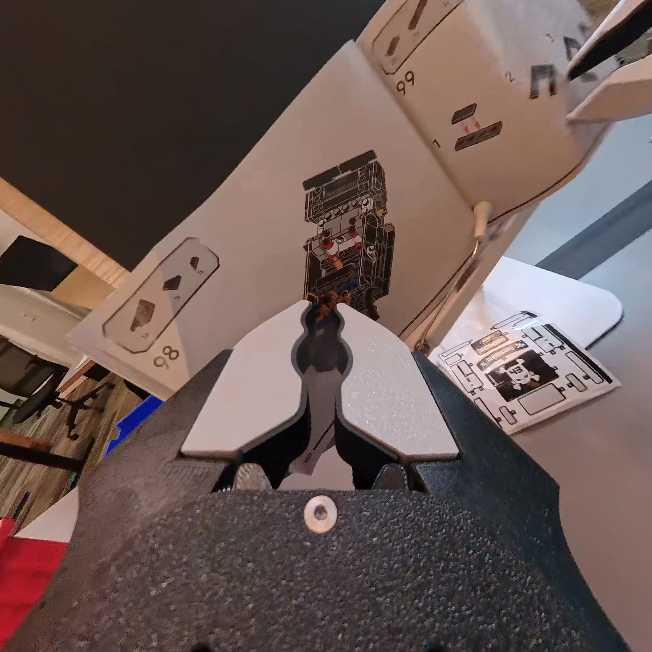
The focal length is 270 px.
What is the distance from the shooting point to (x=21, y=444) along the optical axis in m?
3.07

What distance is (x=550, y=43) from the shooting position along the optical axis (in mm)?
143

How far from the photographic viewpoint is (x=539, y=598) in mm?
40

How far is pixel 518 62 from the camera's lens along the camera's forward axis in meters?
0.13

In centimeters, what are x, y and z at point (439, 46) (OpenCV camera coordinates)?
(5.4, -13.3, 13.0)

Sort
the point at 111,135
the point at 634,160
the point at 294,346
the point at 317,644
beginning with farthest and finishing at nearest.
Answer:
the point at 634,160 → the point at 111,135 → the point at 294,346 → the point at 317,644

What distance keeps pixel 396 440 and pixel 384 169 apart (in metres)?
0.14

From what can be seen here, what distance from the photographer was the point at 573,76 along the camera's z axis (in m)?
0.14

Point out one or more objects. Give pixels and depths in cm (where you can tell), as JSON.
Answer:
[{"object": "sticker sheet", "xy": [525, 370], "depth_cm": 25.4}, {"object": "grey table", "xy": [582, 511], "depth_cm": 19.4}, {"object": "wire book stand", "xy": [480, 218]}, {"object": "open instruction booklet", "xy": [268, 225], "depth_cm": 13.4}]

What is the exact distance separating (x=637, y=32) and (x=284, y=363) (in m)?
0.22

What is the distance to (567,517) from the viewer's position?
0.20 metres

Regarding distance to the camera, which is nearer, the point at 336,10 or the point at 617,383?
the point at 336,10

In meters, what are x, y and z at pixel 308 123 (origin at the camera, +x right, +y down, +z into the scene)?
(-0.009, -0.097, 0.131)

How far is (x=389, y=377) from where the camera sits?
8.4 cm

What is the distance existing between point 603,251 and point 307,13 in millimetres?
350

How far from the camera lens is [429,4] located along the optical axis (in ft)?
0.41

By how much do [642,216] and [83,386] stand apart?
5.53 m

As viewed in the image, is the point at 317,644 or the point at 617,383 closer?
the point at 317,644
